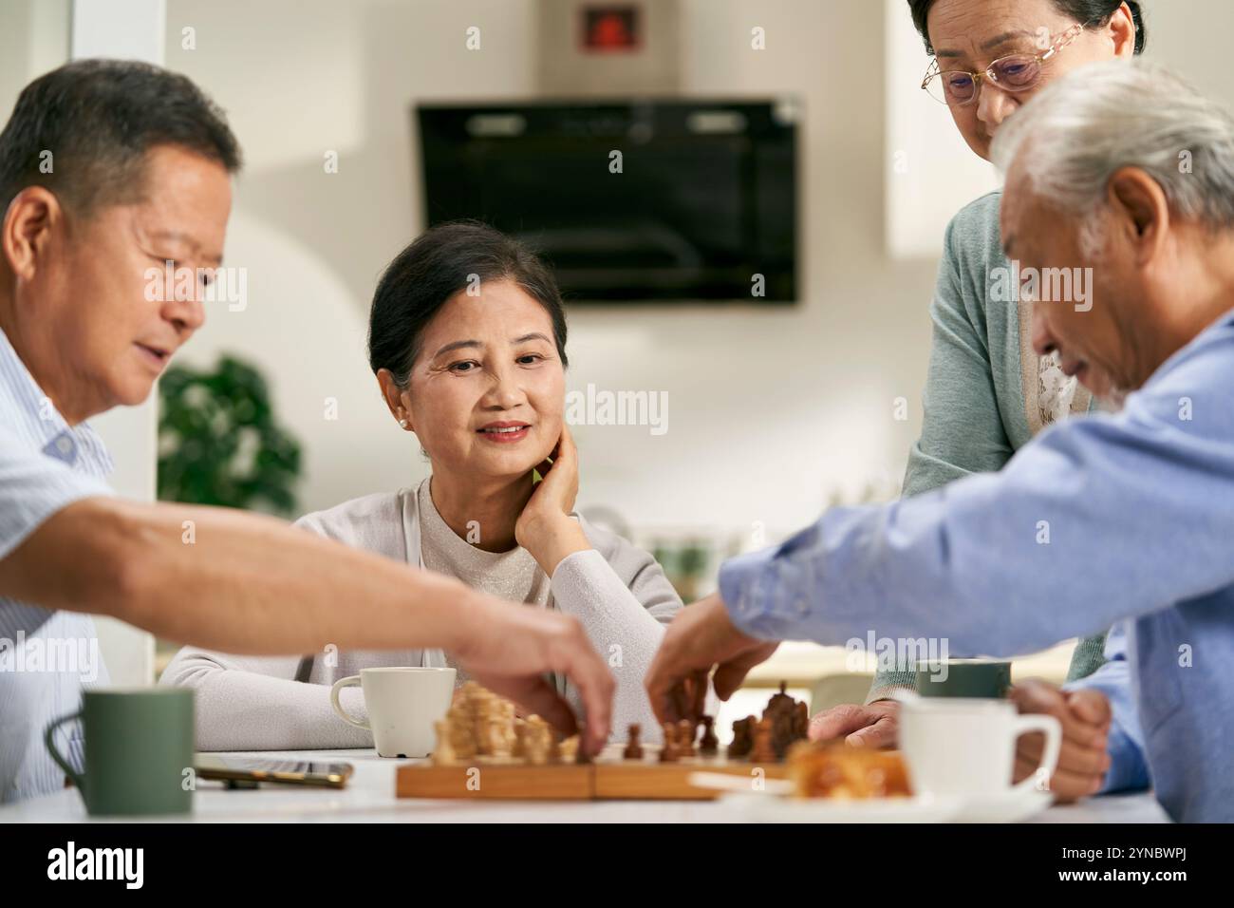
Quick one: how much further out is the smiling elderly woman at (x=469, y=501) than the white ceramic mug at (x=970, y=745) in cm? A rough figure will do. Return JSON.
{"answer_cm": 83}
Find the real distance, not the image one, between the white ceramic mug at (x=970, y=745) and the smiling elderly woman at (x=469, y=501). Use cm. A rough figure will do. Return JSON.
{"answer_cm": 92}
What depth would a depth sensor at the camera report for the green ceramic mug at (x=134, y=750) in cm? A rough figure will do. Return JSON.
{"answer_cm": 144}
